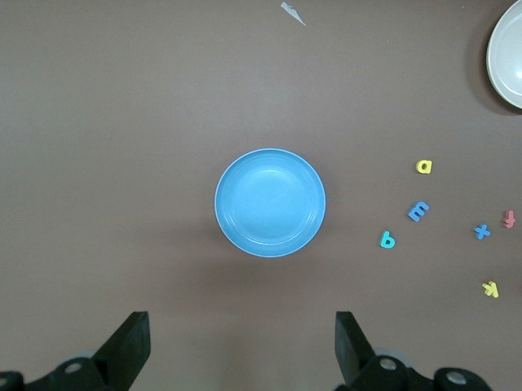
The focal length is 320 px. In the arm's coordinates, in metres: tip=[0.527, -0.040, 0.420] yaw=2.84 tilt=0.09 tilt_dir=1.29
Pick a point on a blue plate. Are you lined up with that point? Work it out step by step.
Blue plate: at (271, 199)
Going straight down, the gripper lands at: (257, 192)
Gap right in the image ≈ 0.025 m
Gap up in the image ≈ -0.012 m
Image right, in the arm's axes = (cos(yaw), sin(yaw)) = (cos(2.84), sin(2.84)) = (-0.955, 0.297)
Image up, in the arm's axes = (-sin(yaw), cos(yaw)) = (-0.297, -0.955)
Move = gap right * image right + gap up * image up = 0.025 * (-0.955, 0.297) + (-0.012) * (-0.297, -0.955) = (-0.020, 0.019) m
Target = tip + move = (0.527, -0.040) + (-0.020, 0.019) = (0.507, -0.021) m
Length of the move = sqrt((-0.020)^2 + 0.019^2) = 0.028 m
Lined up (within 0.02 m)? 0.028 >= 0.02, so no
